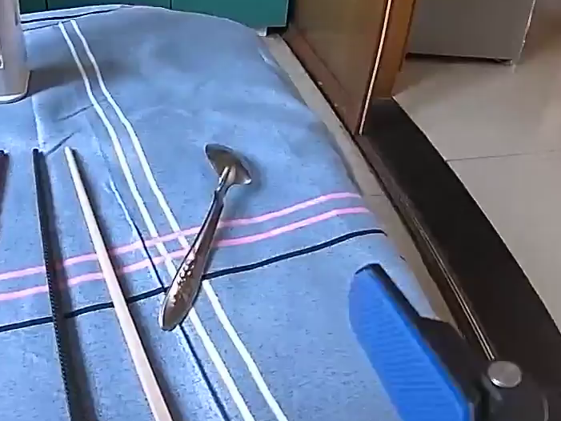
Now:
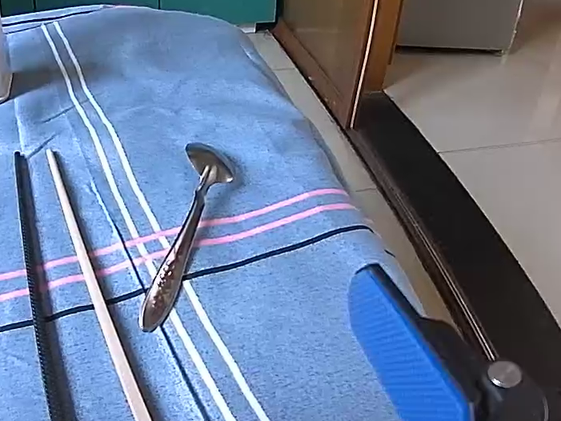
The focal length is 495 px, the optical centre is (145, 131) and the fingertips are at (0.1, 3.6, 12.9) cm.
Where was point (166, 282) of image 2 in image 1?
[185, 281]
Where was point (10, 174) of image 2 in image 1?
[29, 171]
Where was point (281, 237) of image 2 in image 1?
[298, 239]
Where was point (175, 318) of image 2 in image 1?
[194, 317]
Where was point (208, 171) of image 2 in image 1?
[227, 172]
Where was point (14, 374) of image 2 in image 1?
[33, 371]
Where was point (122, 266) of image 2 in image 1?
[141, 264]
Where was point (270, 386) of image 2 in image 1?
[288, 386]
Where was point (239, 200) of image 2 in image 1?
[257, 202]
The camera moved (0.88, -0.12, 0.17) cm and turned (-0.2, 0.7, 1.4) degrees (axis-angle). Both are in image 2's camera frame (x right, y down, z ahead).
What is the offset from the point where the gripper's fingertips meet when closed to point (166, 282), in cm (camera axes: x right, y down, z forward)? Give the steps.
Same point in image 1: (185, 281)
Lens distortion: small
Without the rotation = (185, 281) rotated by (0.2, -0.7, -1.4) degrees = (183, 278)
Parallax in x = 183 − 166 = 17 px
Pixels from centre = 183 − 145 = 38 px
Depth = (focal length × move right − pixels from centre × move ahead) / parallax = (495 × 0.88 − 38 × 0.17) / 17 = (435.6 − 6.46) / 17 = 429.14 / 17 = 25.2 cm
Right of the camera ≈ 1.1 cm
Down from the camera ≈ 7.9 cm
Offset = (right, down, depth) − fingertips = (1.1, 7.9, 25.2) − (0.1, 3.6, 12.9) = (1.0, 4.3, 12.3) cm
If I closed now, would that point be between the fingertips? no
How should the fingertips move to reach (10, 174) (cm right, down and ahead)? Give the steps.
Same point in image 1: (29, 171)
Lens distortion: small
Without the rotation = (29, 171) rotated by (0.2, -0.7, -1.4) degrees = (24, 172)
Parallax in x = 24 − 10 = 14 px
Pixels from centre = 24 − 145 = -121 px
Depth = (focal length × move right − pixels from centre × move ahead) / parallax = (495 × 0.88 − (-121) × 0.17) / 14 = (435.6 − (-20.57)) / 14 = 456.17 / 14 = 32.6 cm
Right of the camera ≈ -9.2 cm
Down from the camera ≈ 2.9 cm
Offset = (right, down, depth) − fingertips = (-9.2, 2.9, 32.6) − (0.1, 3.6, 12.9) = (-9.3, -0.7, 19.7) cm
If I closed now, would that point be between the fingertips? no
